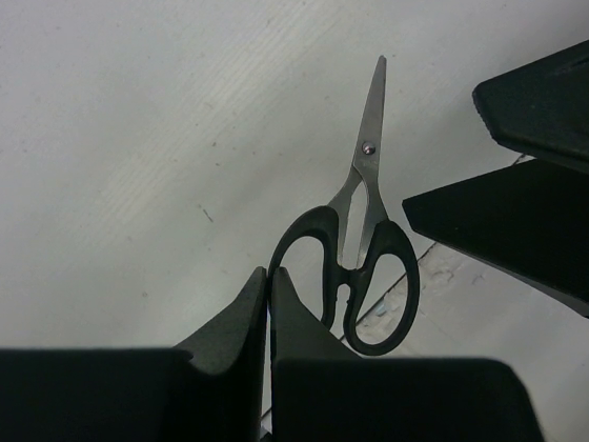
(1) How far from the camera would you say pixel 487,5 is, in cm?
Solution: Roughly 31.8 centimeters.
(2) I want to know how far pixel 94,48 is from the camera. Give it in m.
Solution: 0.302 meters.
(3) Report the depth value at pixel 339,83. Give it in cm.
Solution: Pixel 339,83 sits about 31.9 centimeters away.
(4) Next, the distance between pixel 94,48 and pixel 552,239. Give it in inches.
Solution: Close to 12.5 inches.
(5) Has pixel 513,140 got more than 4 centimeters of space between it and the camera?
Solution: Yes
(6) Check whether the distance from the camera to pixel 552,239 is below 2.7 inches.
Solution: No
